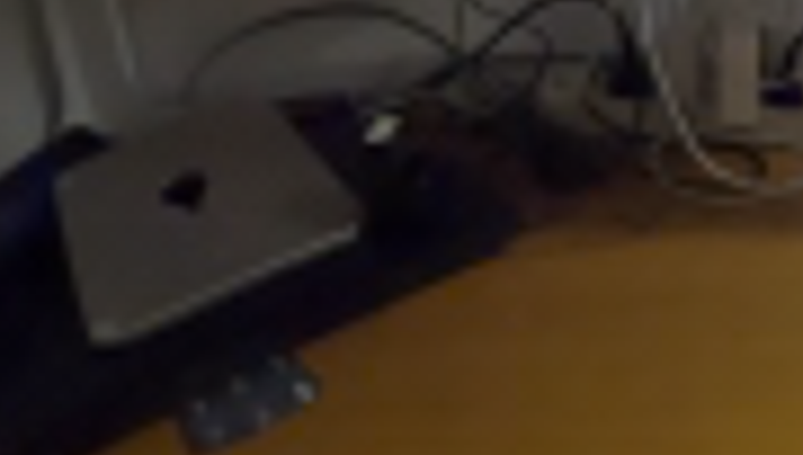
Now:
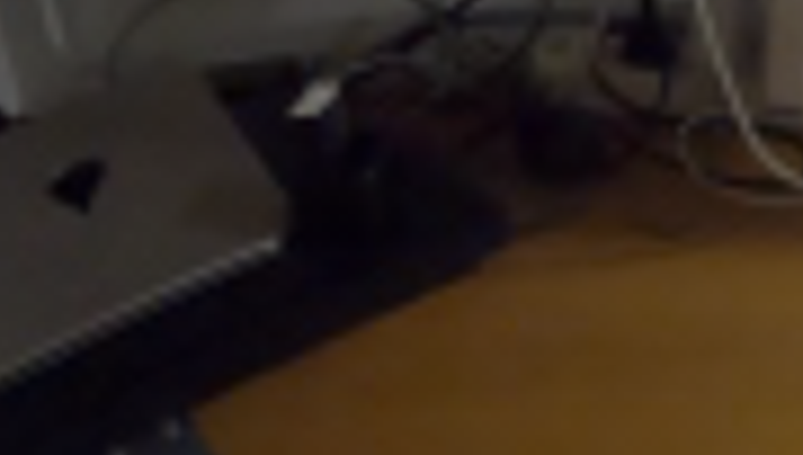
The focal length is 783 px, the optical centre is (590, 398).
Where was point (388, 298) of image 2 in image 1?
[435, 273]
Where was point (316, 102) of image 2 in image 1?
[382, 132]
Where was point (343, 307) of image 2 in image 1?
[404, 278]
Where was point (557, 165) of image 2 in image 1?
[559, 177]
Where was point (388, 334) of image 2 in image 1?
[436, 298]
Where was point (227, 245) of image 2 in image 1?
[318, 234]
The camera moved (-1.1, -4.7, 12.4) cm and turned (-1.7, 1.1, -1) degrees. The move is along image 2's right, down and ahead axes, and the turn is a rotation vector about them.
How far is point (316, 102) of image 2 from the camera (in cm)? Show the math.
Same point in image 1: (382, 132)
Lens distortion: too large to triangulate
Depth ~ 29.7 cm
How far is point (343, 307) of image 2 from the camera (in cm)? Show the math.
Same point in image 1: (404, 278)
Lens distortion: too large to triangulate
Depth ~ 31.7 cm
